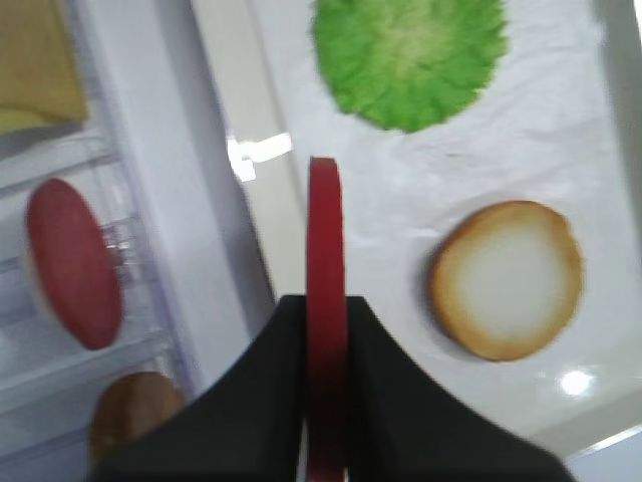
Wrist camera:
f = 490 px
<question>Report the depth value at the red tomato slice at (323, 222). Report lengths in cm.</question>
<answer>Somewhere near 10 cm.</answer>
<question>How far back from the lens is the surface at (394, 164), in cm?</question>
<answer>Close to 30 cm.</answer>
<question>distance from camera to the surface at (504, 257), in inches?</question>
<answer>Depth: 12 in.</answer>
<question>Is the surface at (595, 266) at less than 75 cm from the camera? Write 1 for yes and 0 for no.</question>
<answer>1</answer>
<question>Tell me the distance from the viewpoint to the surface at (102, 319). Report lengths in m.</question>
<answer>That's 0.24 m.</answer>
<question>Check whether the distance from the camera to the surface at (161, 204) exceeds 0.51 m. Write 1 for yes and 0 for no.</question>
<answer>0</answer>
